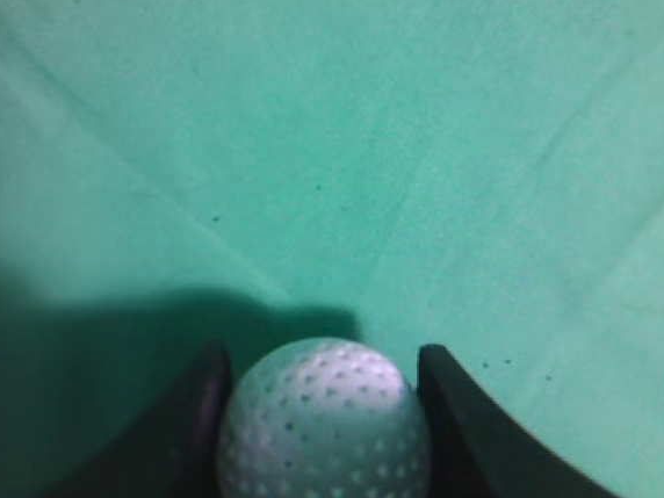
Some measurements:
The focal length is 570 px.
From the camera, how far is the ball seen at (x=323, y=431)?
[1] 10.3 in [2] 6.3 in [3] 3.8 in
[3] 3.8 in
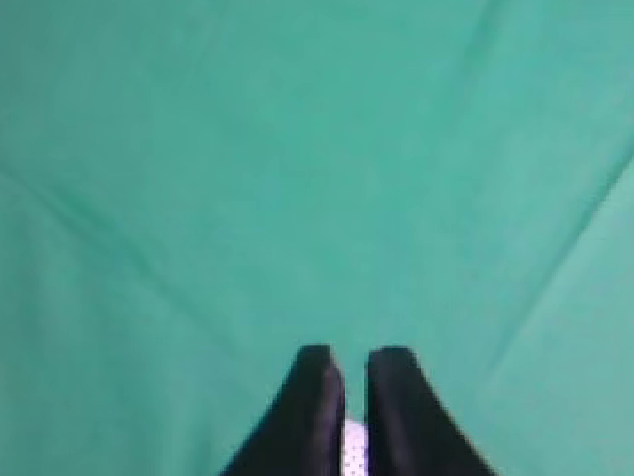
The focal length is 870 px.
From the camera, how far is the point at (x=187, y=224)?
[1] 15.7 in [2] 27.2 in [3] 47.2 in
[1] 15.7 in
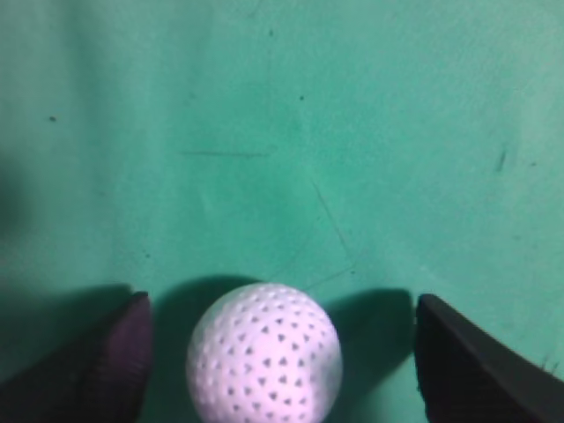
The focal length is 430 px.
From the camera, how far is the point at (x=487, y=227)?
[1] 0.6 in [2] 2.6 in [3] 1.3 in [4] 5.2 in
[4] 5.2 in
